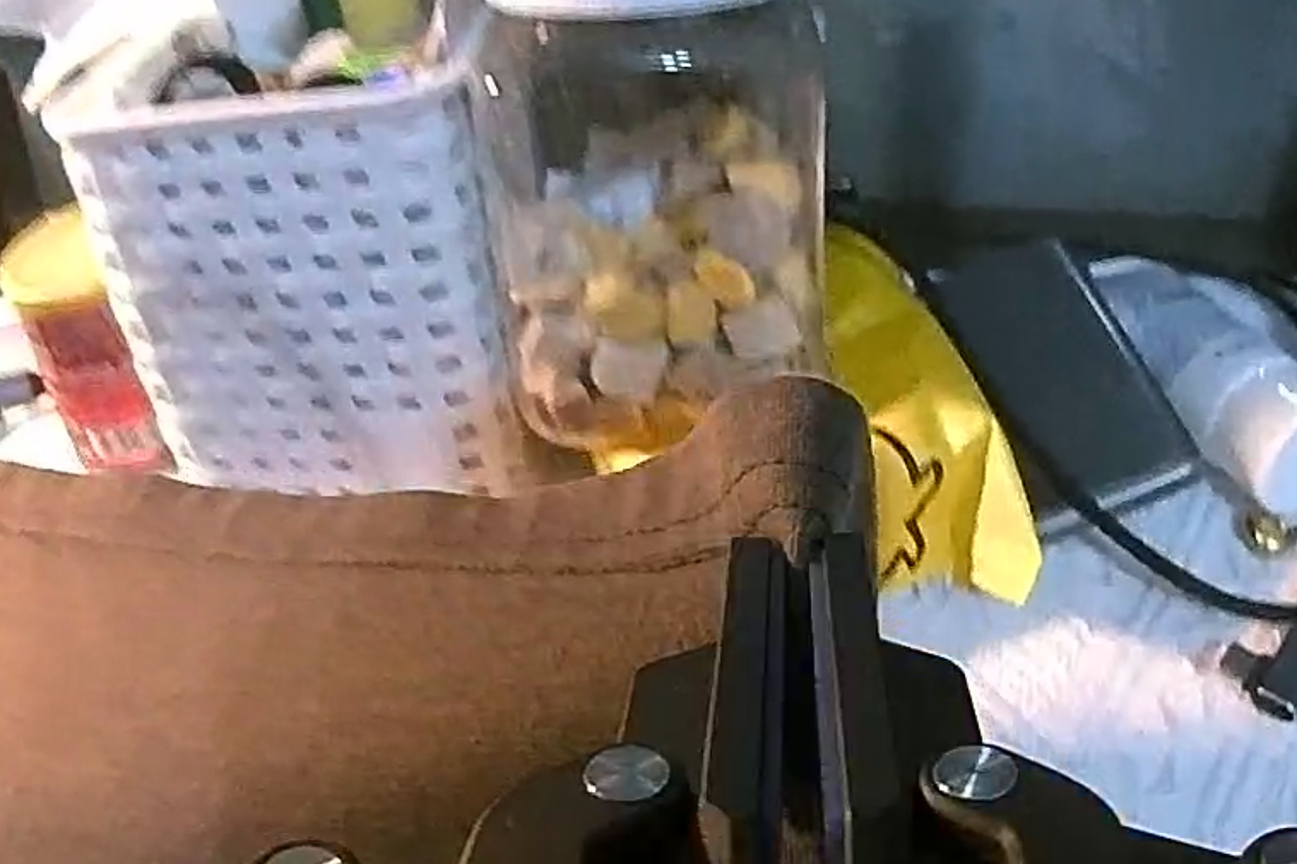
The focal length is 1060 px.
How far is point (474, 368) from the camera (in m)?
0.219
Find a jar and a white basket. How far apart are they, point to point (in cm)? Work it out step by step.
Jar: pixel (644, 98), depth ≈ 19.0 cm
White basket: pixel (302, 276), depth ≈ 20.1 cm
Offset in the image plane ≈ 8.1 cm
Depth offset = 20.1 - 19.0 = 1.1 cm
Distance = √(offset in the image plane² + depth offset²) = √(8.1² + 1.1²) = 8.2 cm
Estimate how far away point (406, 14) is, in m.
0.230
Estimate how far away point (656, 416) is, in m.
0.216
